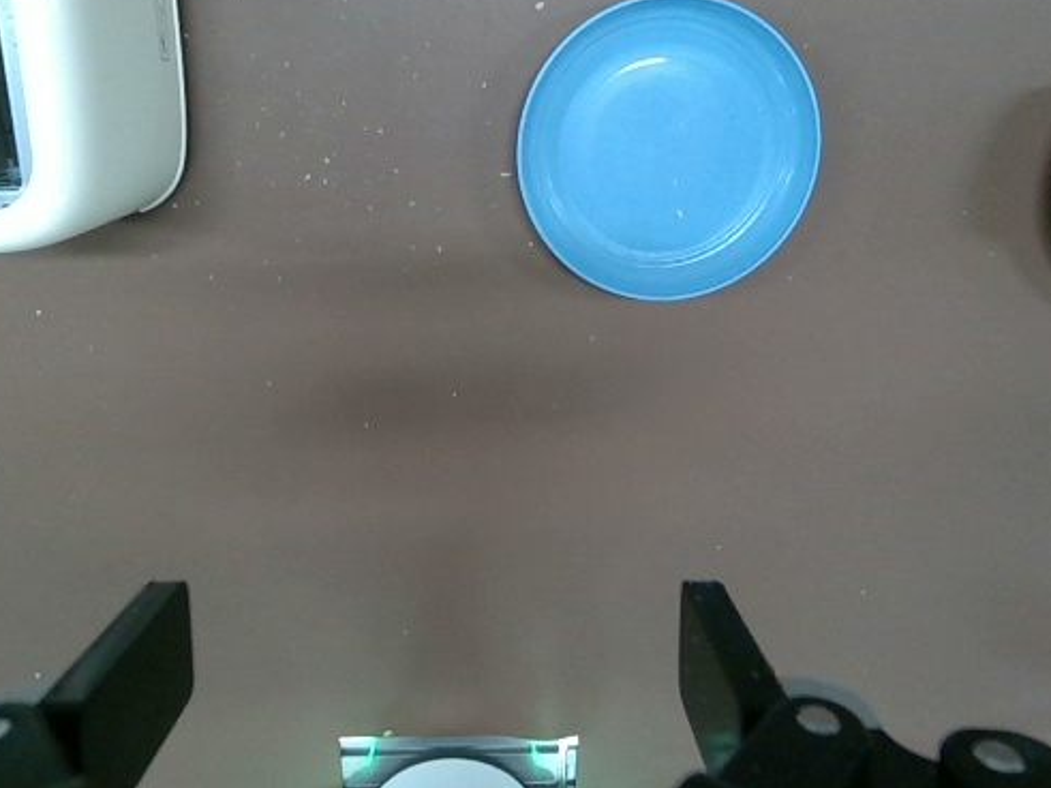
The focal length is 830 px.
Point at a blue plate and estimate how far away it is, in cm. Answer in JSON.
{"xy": [671, 125], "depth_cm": 54.9}
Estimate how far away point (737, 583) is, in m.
0.65
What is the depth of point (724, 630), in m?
0.13
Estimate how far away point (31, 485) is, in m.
0.61
